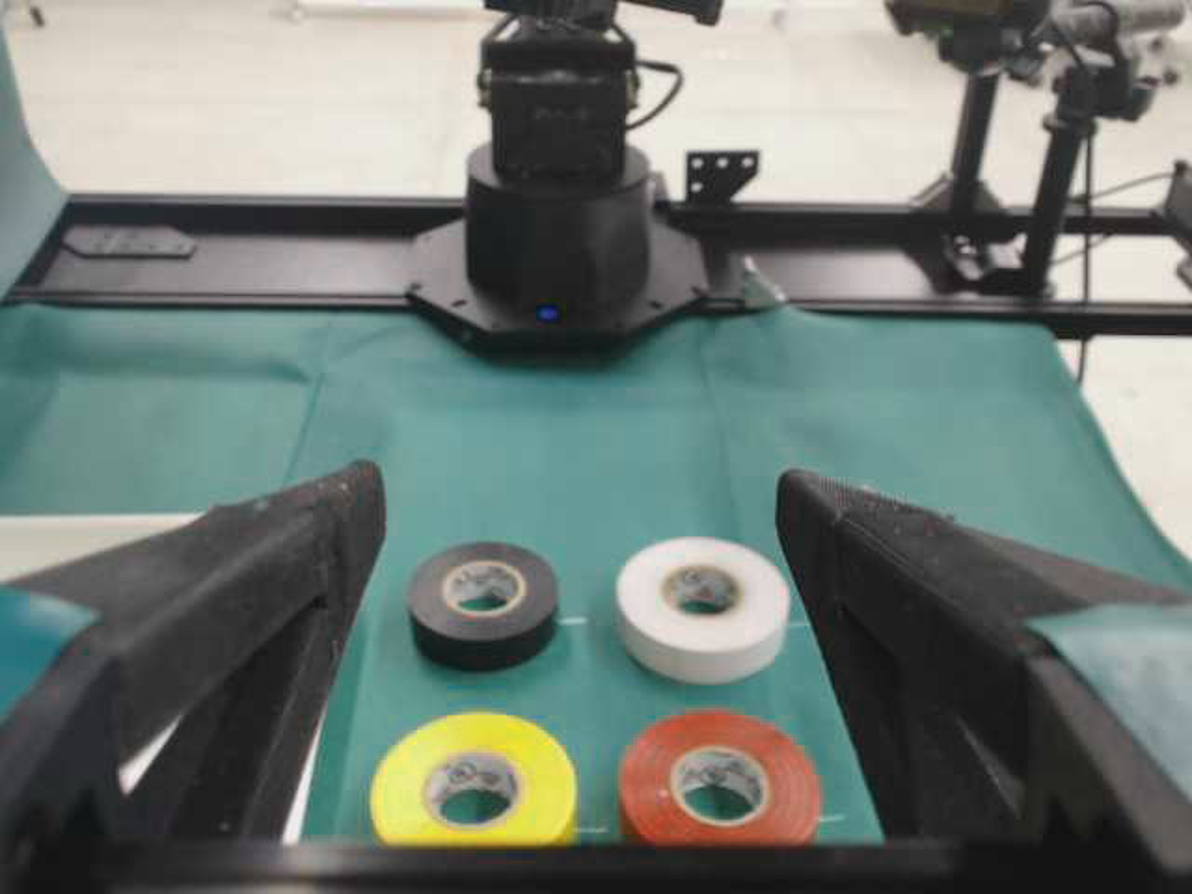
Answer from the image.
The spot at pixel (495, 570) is 2.1 cm above the table.
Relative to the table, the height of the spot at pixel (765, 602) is 2.3 cm.
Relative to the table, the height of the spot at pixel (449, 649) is 1.6 cm.
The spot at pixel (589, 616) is 0.0 cm above the table.
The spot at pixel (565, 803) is 2.4 cm above the table.
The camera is 36.4 cm above the table.
